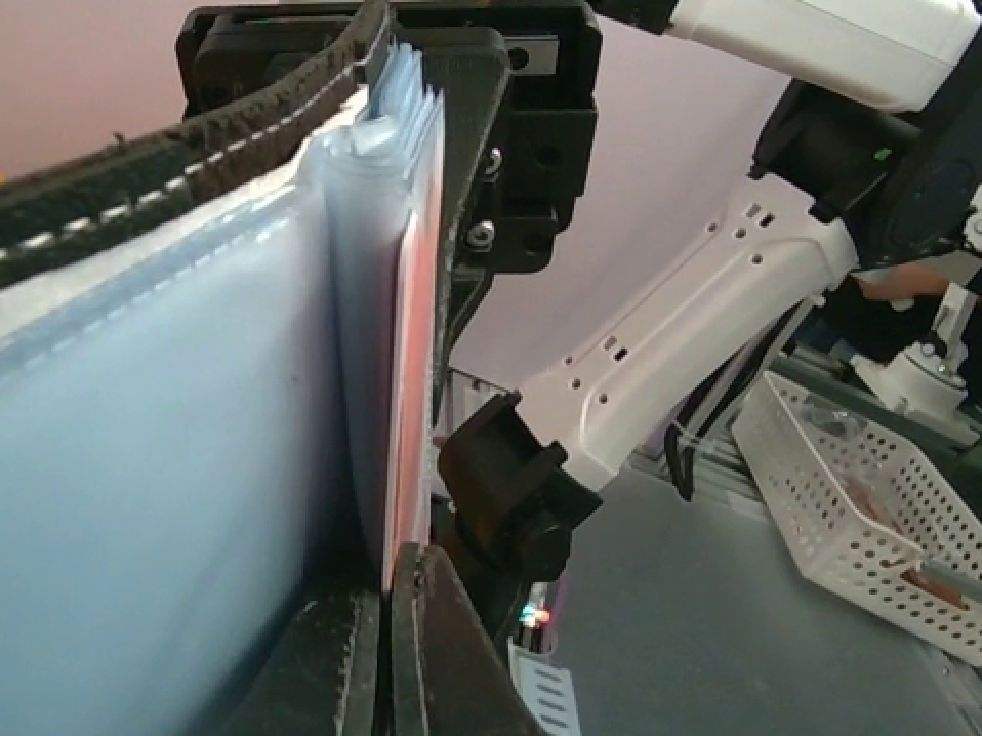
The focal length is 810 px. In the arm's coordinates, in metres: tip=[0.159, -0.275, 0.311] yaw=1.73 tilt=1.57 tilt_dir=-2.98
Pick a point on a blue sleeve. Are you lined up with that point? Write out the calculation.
Blue sleeve: at (39, 501)
Spot straight below the gripper: (384, 591)
Offset right in the image ≈ -0.035 m
Offset up in the image ≈ -0.031 m (measured parallel to the ground, though from here the point appears above the landing spot)
Image right, in the arm's axes = (cos(yaw), sin(yaw)) = (cos(1.73), sin(1.73)) = (-0.159, 0.987)
Image up, in the arm's axes = (-sin(yaw), cos(yaw)) = (-0.987, -0.159)
Move = offset right × image right + offset up × image up = -0.035 × (-0.159, 0.987) + (-0.031) × (-0.987, -0.159) = (0.036, -0.030) m
New position = tip + move = (0.159, -0.275) + (0.036, -0.030) = (0.195, -0.305) m
Distance to move = √(0.036² + (-0.030)²) = 0.047 m
Lined up (within 0.02 m)? 0.047 ≥ 0.02, so no
